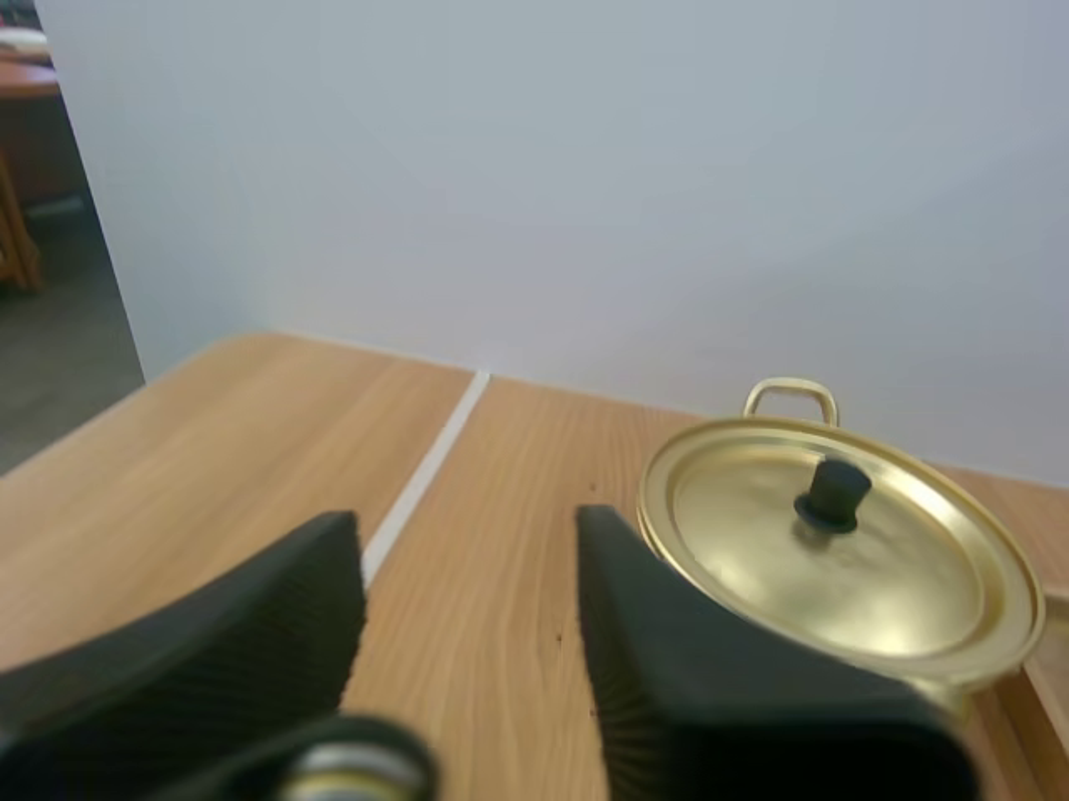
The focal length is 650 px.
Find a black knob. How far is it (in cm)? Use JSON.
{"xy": [830, 494], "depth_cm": 27.8}
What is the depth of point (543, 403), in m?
0.509
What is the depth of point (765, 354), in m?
0.475
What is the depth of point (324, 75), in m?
0.446
